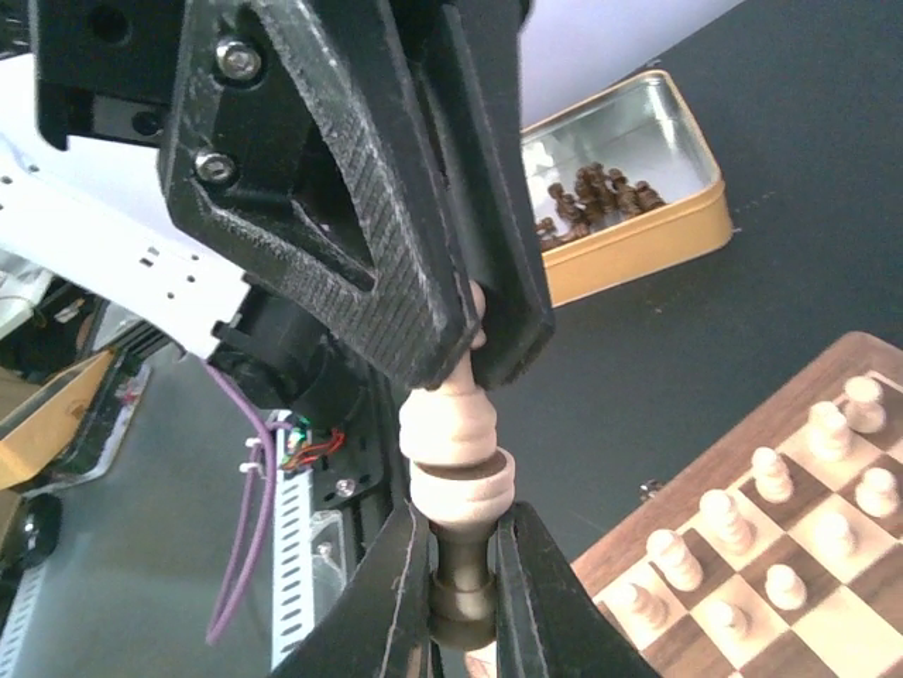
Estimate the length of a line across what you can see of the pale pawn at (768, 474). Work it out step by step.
True size ≈ 1.6 cm
Opposite edges: (755, 478), (789, 470)
Size in pixels = √((789 − 755)² + (478 − 470)²) = 35 px
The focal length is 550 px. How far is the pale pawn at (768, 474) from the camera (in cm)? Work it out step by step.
Depth = focal length × true size ÷ size in pixels = 550 × 1.6 ÷ 35 = 25.1 cm
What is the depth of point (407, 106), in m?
0.08
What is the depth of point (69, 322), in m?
1.19
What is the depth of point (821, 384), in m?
0.29
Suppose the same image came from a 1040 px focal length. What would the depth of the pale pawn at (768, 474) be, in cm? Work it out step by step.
Depth = focal length × true size ÷ size in pixels = 1040 × 1.6 ÷ 35 = 47.5 cm
